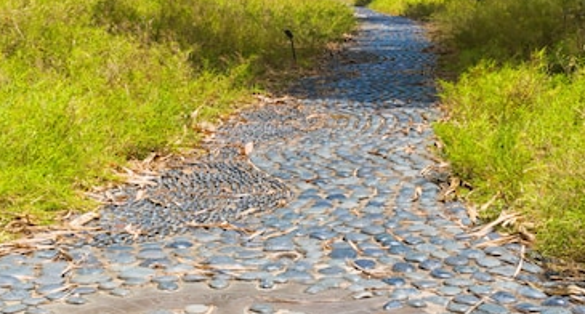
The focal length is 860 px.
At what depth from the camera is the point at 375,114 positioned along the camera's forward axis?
10.3m

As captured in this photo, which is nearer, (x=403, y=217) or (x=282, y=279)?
(x=282, y=279)

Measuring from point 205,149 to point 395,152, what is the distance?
1899mm

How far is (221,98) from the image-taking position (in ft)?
35.7

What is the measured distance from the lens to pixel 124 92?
9.25m

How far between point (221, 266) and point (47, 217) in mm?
1652

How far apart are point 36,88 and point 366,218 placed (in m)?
4.07

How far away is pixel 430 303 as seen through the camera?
430 centimetres

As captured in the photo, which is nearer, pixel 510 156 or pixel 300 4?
pixel 510 156

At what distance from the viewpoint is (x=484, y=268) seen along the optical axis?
4875 millimetres

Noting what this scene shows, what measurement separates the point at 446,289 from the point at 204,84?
7059 millimetres

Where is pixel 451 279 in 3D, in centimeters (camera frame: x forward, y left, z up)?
(468, -87, -68)

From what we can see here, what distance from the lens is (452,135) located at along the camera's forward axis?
301 inches

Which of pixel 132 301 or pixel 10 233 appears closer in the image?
pixel 132 301

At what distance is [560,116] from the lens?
732 cm

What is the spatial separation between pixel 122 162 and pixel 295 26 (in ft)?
36.1

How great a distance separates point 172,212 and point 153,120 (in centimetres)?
249

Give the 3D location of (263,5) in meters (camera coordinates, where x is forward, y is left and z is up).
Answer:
(19.63, 0.65, 3.44)

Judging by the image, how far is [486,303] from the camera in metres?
4.29

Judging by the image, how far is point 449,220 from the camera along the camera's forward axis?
5.88 metres

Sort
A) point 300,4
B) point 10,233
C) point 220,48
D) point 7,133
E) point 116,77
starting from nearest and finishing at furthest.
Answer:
point 10,233 < point 7,133 < point 116,77 < point 220,48 < point 300,4

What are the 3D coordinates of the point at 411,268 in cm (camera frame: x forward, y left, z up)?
(487, -68, -64)

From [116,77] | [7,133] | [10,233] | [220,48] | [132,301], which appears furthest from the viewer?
[220,48]
